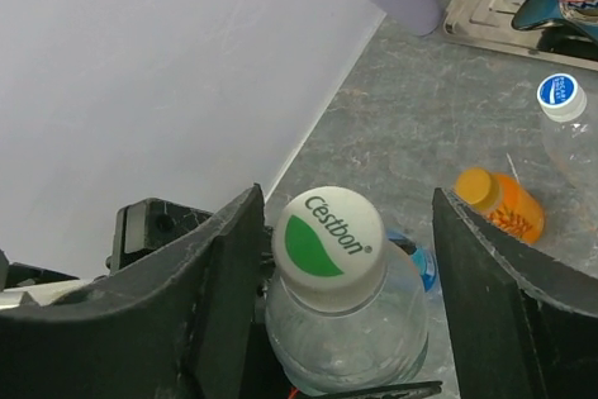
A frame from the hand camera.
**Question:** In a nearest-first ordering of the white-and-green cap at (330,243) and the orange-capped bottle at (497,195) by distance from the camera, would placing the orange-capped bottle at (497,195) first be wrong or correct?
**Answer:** wrong

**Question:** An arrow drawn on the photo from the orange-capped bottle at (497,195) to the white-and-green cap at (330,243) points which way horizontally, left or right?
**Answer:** left

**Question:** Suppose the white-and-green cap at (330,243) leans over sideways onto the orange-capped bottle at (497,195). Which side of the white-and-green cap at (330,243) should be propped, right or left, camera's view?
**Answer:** right

